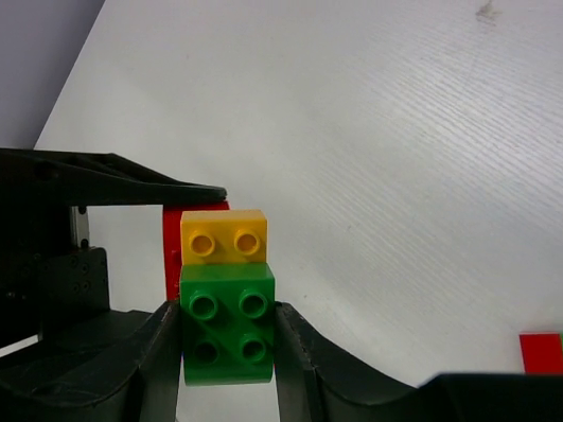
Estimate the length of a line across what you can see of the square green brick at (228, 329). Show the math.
Actual size: about 4.1 cm
Edge pixels: (226, 264), (230, 382)
Size in pixels = sqrt((230 - 226)^2 + (382 - 264)^2) = 118 px
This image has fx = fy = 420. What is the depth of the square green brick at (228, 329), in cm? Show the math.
Distance from the camera = focal length * actual size / size in pixels = 420 * 4.1 / 118 = 14.6 cm
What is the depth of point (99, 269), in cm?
23.9
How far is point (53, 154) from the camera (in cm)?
19.6
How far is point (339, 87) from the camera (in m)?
0.355
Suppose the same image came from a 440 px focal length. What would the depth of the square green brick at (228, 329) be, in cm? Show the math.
Distance from the camera = focal length * actual size / size in pixels = 440 * 4.1 / 118 = 15.3 cm
